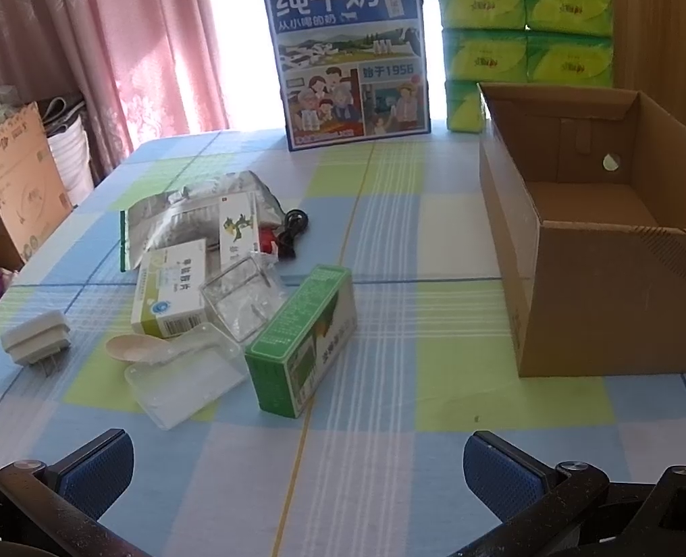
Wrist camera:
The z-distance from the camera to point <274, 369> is 325 millimeters.
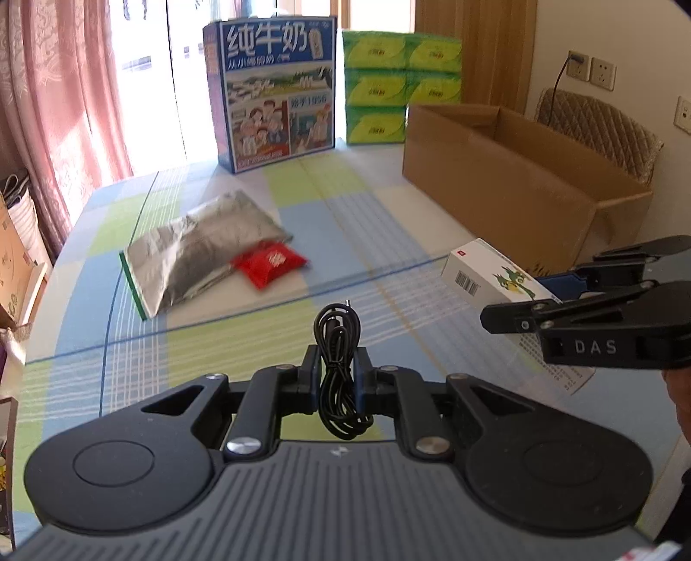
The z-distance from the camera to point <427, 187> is 466 millimeters.
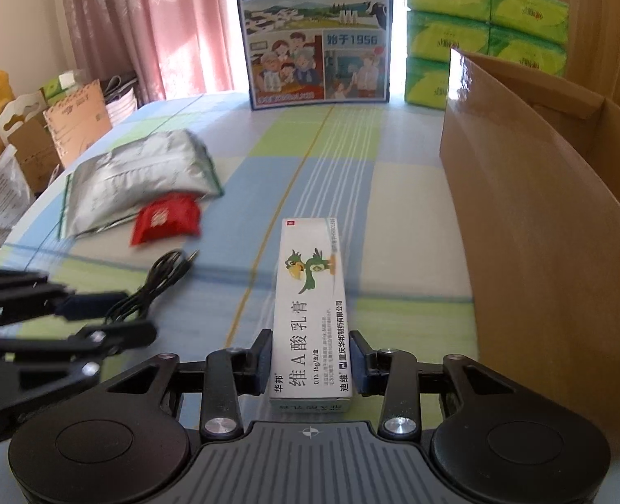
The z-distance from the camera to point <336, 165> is 313 millimeters.
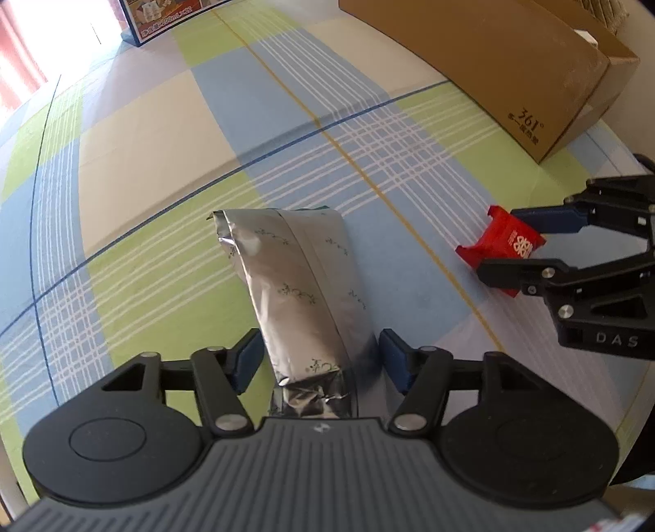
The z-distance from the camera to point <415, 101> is 242 millimeters.
